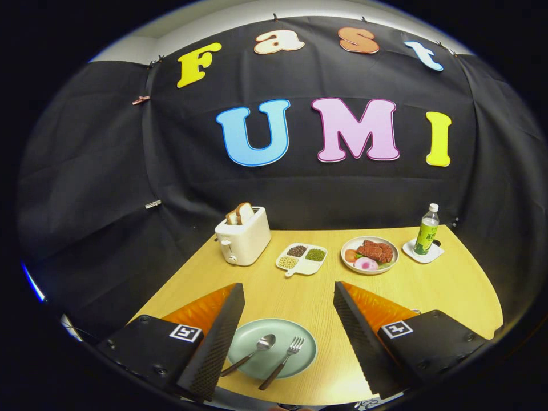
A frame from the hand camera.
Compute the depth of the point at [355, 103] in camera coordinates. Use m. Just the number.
0.60
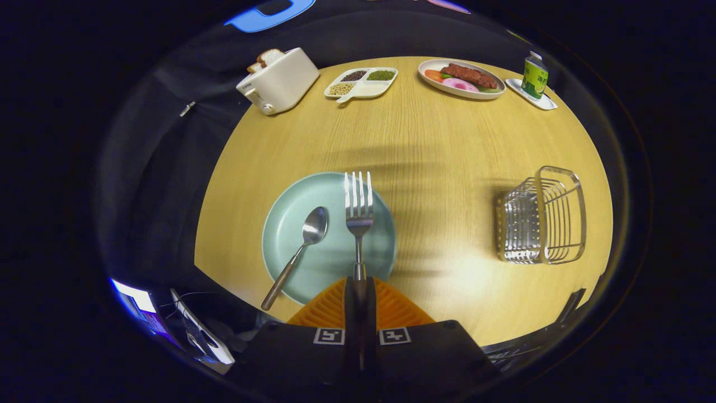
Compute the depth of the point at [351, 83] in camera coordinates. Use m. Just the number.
0.34
